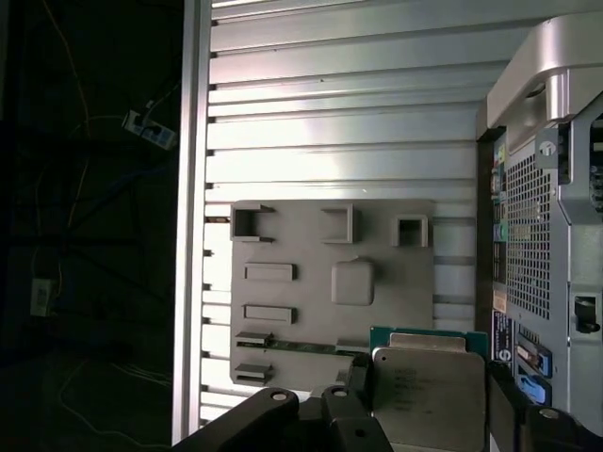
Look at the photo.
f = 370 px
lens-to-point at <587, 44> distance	0.205m.
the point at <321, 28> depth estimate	0.408m.
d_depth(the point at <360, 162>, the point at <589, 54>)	0.190m.
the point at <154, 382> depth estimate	1.261m.
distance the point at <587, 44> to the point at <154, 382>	1.385m.
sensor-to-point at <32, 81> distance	1.439m.
